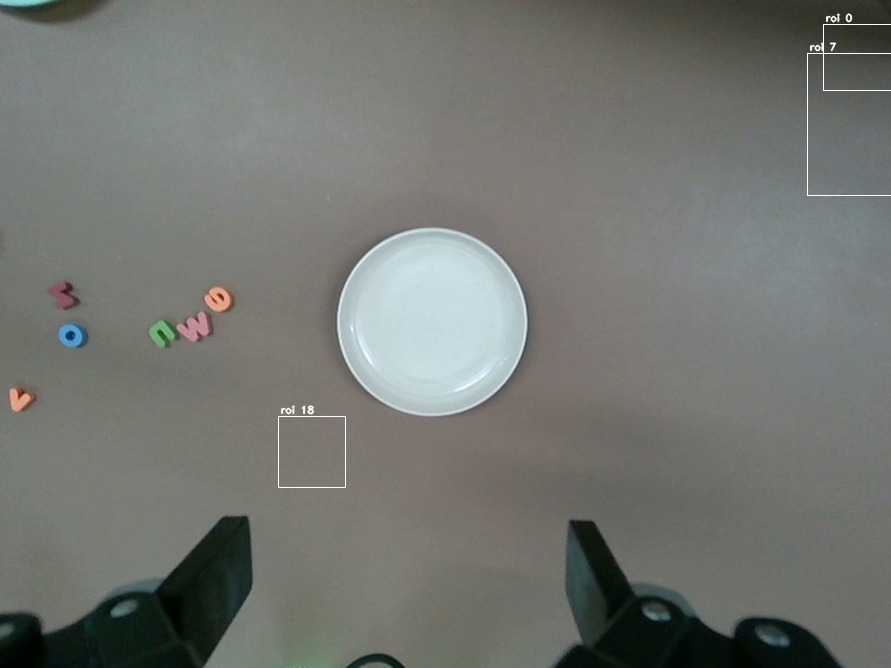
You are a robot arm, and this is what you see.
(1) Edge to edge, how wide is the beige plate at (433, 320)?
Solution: 20.3 centimetres
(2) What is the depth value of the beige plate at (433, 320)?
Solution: 58.3 centimetres
